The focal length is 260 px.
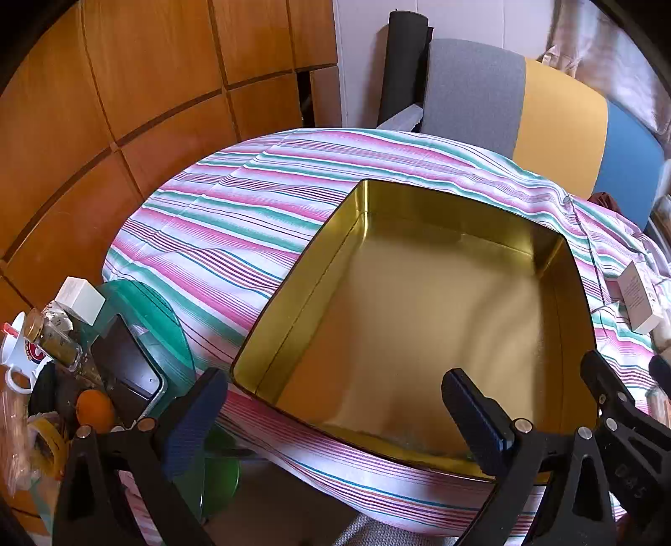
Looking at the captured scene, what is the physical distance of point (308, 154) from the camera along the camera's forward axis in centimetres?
46.5

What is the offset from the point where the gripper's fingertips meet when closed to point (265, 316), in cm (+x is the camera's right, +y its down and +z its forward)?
(-4.9, -1.9, 5.0)

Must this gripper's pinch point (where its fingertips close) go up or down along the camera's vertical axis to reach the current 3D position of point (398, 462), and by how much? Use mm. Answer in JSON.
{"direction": "down", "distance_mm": 55}

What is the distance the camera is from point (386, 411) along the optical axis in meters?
0.18

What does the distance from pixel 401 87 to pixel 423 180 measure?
2.629ft

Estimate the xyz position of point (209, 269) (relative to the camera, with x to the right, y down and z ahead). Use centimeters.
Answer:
(-14.9, -3.0, 28.5)

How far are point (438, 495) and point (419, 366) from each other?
111 mm

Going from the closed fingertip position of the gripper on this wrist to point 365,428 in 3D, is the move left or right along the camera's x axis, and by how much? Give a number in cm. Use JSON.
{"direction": "right", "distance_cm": 2.4}

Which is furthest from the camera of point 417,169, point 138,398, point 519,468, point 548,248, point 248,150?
point 248,150

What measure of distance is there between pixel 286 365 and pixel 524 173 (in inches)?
22.14

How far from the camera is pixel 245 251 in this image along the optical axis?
0.968 ft

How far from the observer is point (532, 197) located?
337 mm

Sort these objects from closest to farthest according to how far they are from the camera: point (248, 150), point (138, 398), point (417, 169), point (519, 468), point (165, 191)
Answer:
point (519, 468)
point (138, 398)
point (417, 169)
point (165, 191)
point (248, 150)

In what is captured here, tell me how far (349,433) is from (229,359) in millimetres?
125

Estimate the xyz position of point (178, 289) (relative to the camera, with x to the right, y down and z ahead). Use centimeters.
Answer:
(-18.9, -0.6, 27.3)

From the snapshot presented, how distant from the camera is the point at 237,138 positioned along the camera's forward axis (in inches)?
27.25

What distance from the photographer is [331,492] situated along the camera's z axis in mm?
156

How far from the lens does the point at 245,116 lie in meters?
0.67

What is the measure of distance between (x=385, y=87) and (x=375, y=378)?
3.808 ft

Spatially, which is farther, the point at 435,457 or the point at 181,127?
the point at 181,127

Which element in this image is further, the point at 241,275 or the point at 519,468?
the point at 241,275

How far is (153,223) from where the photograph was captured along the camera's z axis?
379 millimetres

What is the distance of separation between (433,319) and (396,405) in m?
0.09

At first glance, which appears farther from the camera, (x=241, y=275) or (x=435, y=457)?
(x=241, y=275)

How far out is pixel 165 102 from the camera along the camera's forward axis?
1.326 ft

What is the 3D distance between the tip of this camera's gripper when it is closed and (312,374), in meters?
0.09

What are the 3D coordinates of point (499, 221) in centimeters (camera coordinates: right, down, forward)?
(20.2, -8.7, 25.6)
